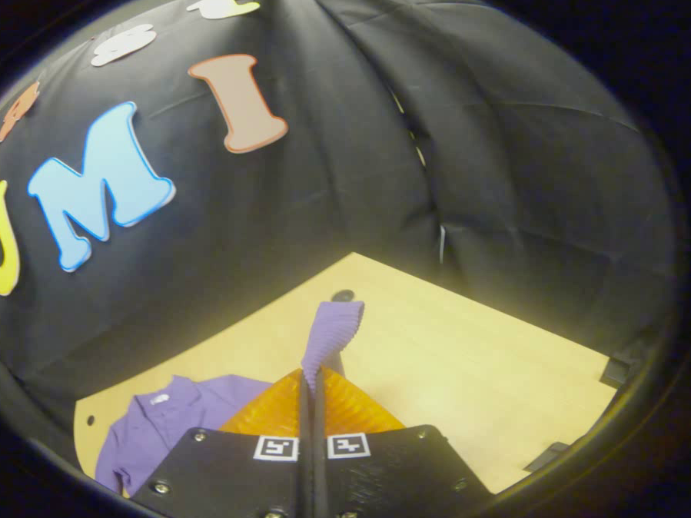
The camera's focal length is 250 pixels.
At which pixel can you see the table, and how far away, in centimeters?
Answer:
[470, 365], 29 centimeters
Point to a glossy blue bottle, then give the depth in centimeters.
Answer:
This image doesn't seem to have a glossy blue bottle in it.
